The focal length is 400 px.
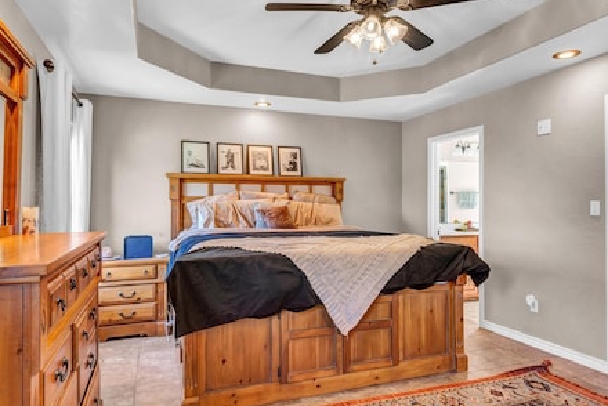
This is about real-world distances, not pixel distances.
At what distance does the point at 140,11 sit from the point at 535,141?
344 centimetres

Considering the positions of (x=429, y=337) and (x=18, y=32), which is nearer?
(x=18, y=32)

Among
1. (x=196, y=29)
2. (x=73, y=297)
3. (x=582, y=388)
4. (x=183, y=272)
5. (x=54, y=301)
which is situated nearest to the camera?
(x=54, y=301)

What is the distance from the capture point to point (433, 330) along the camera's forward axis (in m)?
2.89

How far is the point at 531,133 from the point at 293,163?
256 centimetres

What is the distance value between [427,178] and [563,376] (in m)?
2.65

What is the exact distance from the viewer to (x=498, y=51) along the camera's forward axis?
10.6 ft

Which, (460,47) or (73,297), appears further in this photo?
(460,47)

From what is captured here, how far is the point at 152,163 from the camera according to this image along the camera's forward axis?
14.5 ft

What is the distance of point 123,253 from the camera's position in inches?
164

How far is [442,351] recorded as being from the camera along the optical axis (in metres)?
2.93

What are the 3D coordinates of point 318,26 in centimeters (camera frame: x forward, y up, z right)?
(323, 142, 12)

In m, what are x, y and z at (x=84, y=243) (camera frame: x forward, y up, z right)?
(1.61, -0.16, -0.88)

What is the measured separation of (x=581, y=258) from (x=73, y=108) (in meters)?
4.54

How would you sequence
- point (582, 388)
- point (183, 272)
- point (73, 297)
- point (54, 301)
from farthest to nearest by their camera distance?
1. point (582, 388)
2. point (183, 272)
3. point (73, 297)
4. point (54, 301)

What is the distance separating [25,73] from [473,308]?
4.88 m

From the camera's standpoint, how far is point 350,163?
5.32 m

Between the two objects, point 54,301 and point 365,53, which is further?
point 365,53

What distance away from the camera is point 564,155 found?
3.35m

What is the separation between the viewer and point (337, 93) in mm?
4587

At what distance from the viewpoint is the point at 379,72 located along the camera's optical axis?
4.40 metres

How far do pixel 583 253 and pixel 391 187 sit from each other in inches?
103

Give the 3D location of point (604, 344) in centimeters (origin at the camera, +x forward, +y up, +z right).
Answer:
(304, -106, 225)
